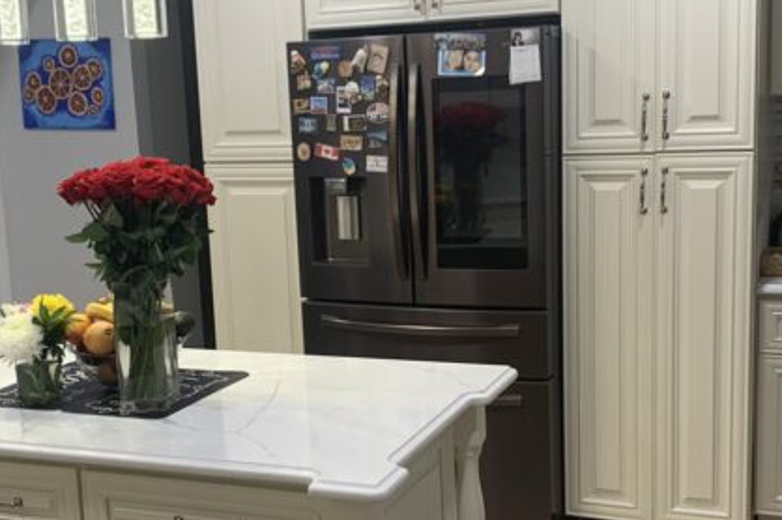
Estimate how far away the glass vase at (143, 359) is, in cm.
264.6
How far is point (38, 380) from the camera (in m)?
2.727
